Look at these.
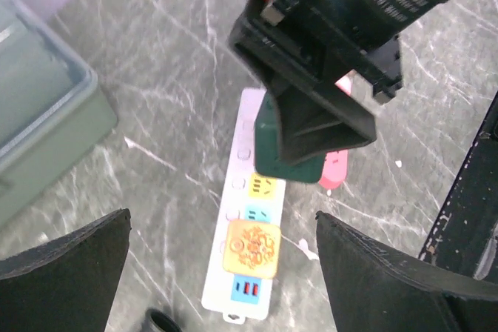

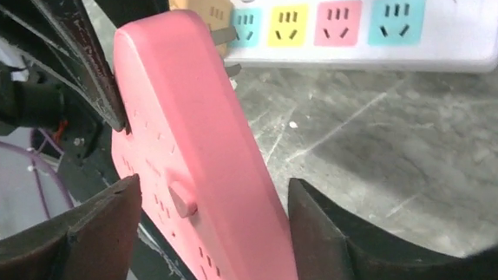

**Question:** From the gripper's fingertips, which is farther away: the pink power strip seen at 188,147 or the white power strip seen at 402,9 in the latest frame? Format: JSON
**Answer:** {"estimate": "white power strip"}

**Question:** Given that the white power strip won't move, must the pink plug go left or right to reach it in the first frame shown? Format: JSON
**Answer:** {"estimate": "left"}

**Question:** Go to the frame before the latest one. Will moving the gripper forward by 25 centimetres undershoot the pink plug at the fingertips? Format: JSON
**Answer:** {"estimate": false}

